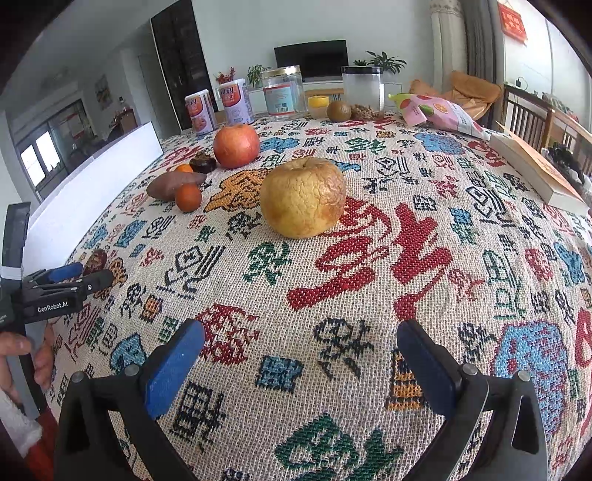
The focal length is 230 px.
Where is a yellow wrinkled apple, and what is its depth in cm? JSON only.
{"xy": [303, 192], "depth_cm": 14.7}
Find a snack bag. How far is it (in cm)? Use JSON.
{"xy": [418, 109], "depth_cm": 31.0}
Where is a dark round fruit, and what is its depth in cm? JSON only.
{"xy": [337, 111], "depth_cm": 37.0}
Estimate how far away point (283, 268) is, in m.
0.162
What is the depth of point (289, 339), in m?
0.125
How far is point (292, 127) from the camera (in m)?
0.398
